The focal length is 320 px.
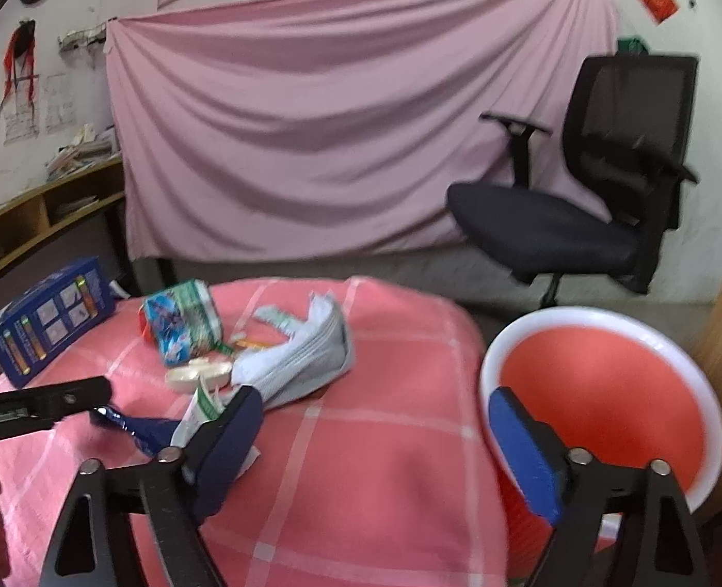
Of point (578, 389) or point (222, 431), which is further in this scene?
point (578, 389)

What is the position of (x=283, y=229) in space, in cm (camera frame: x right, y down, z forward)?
(-26.6, -21.8, 105.5)

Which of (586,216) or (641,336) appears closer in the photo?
(641,336)

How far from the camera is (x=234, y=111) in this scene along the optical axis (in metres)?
0.862

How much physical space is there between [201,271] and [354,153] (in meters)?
0.823

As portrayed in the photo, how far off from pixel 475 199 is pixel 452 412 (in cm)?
57.9

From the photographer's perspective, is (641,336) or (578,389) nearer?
(641,336)

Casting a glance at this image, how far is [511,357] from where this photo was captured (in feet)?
0.923

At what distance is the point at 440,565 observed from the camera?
0.106 m

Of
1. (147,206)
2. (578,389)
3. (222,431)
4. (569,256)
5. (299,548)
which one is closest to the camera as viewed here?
(222,431)

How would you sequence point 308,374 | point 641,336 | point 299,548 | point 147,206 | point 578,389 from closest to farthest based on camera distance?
point 299,548
point 308,374
point 641,336
point 578,389
point 147,206

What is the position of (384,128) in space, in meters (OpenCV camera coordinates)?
(0.068, -0.512, 0.888)

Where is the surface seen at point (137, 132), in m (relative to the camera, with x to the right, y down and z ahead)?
(-0.843, -0.609, 0.857)

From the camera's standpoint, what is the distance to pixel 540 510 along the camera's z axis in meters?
0.059

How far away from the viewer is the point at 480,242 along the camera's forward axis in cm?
54.9

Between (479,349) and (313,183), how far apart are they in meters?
0.845

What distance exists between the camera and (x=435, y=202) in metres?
0.961

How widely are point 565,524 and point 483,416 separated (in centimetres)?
18.0

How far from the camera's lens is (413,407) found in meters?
0.201

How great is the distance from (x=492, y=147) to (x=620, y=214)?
1.449ft

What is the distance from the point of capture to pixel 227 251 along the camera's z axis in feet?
3.562

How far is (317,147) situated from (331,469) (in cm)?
96.5

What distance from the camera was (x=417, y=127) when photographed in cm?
87.7
